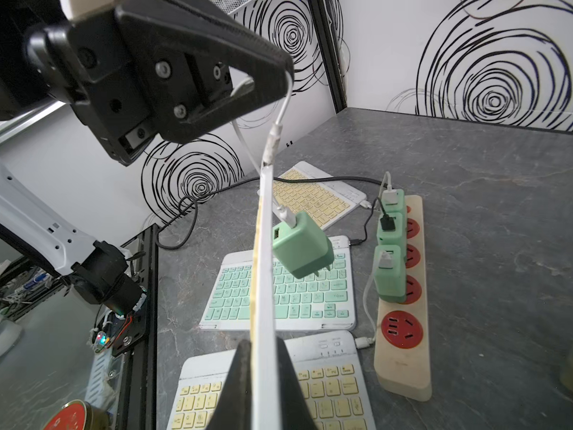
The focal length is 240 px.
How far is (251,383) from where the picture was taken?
6.8 centimetres

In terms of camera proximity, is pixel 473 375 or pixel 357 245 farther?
pixel 357 245

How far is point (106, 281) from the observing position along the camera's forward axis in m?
0.398

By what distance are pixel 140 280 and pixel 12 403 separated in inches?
11.64

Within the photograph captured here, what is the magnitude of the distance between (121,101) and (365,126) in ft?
2.102

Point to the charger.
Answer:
[303,245]

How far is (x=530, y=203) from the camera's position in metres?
0.346

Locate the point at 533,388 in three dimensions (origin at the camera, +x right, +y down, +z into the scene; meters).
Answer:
(0.203, 0.134, 0.225)

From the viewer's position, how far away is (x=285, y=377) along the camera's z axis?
7.2 centimetres

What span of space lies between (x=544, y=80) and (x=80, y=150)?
96.6 cm

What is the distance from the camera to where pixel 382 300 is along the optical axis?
0.285m

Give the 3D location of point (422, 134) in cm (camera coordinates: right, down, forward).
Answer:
(28.1, -15.8, 54.2)

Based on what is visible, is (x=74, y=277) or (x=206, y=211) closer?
(x=74, y=277)

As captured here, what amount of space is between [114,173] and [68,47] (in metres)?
0.675

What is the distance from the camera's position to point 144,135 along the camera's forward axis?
14.2 centimetres

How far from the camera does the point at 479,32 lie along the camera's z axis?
18.54 inches

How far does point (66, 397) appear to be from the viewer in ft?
1.218
